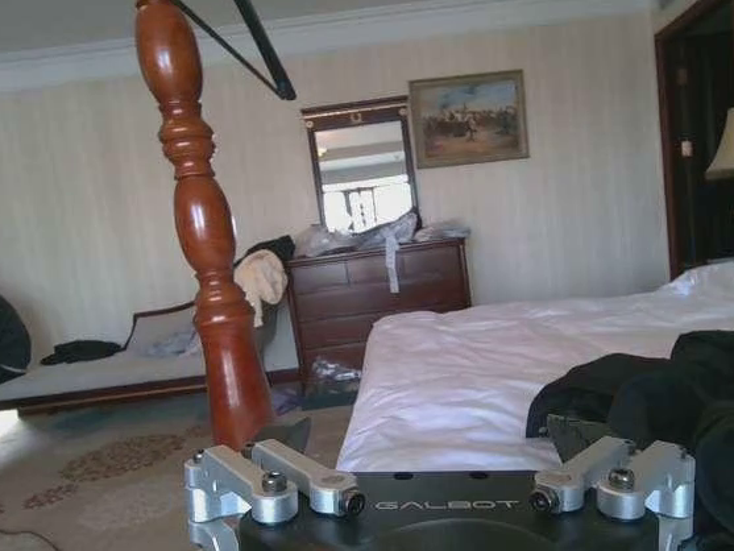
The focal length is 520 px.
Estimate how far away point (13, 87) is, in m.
3.61
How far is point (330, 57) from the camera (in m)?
3.65
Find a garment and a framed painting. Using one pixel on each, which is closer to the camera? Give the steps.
Garment: pixel (261, 277), depth ≈ 303.3 cm
Framed painting: pixel (469, 119), depth ≈ 371.2 cm
Depths: 303.3 < 371.2
Closer to the camera: garment
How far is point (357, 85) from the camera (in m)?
3.67
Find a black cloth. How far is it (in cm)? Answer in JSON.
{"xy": [71, 352], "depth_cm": 361.4}
